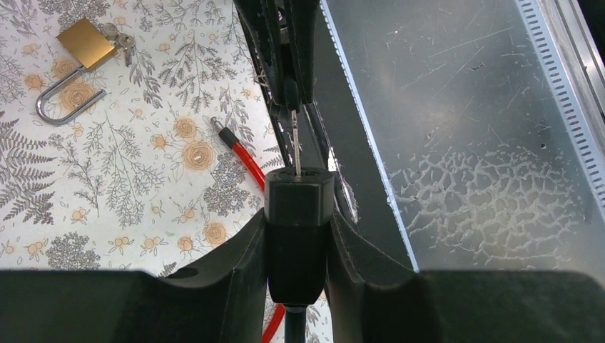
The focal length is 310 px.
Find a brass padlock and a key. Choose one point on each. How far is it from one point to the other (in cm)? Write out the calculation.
Brass padlock: pixel (80, 38), depth ≈ 39.5 cm
Key: pixel (125, 39), depth ≈ 41.5 cm
Offset across the image ≈ 4.6 cm
Depth offset = 41.5 − 39.5 = 2.0 cm
Total distance = √(offset across the image² + depth offset²) = √(4.6² + 2.0²) = 5.0 cm
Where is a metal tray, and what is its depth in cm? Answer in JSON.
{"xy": [477, 111], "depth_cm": 48.4}
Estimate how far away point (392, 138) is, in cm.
45.5
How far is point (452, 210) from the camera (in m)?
0.46
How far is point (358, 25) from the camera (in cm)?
47.2
